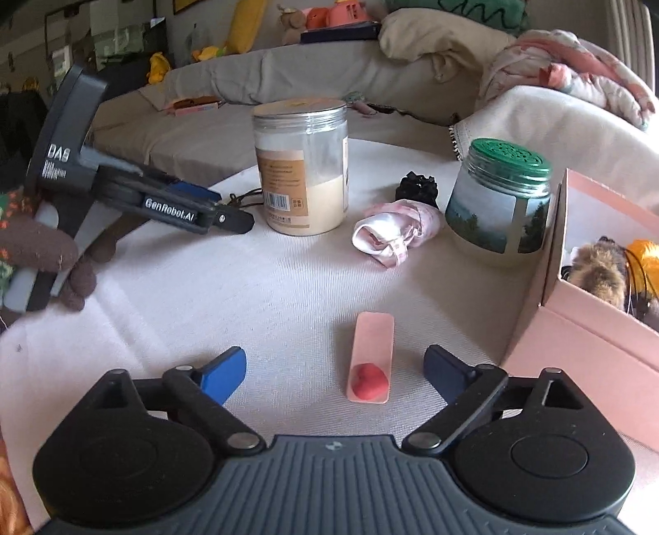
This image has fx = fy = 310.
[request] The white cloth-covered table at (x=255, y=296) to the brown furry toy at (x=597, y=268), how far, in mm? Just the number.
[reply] 235
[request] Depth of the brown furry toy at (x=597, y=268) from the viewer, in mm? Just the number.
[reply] 150
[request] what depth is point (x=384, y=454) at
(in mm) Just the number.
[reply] 53
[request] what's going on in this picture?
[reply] a gripper's view of a white cloth-covered surface with jars, scrunchies, a small pink piece and a pink box on it, with another hand-held gripper at the left and a couch behind.
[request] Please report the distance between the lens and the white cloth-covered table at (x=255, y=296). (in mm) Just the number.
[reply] 198
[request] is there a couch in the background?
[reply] yes, there is
